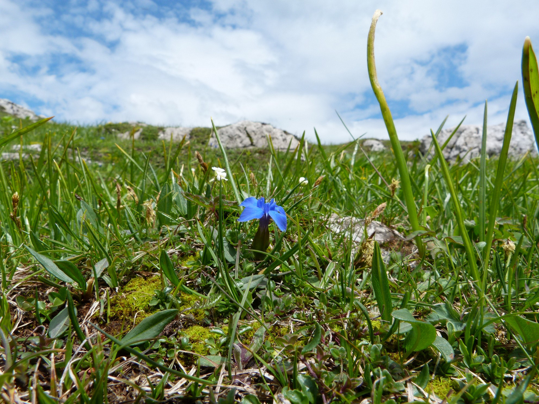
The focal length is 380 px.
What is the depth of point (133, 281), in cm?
17.3
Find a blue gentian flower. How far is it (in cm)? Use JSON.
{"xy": [263, 222], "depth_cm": 16.8}
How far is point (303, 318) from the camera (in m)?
0.153
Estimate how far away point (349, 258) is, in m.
0.173
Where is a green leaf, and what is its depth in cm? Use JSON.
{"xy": [380, 284], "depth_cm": 13.6}
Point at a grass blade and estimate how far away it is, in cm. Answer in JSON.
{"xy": [393, 132], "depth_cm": 18.9}
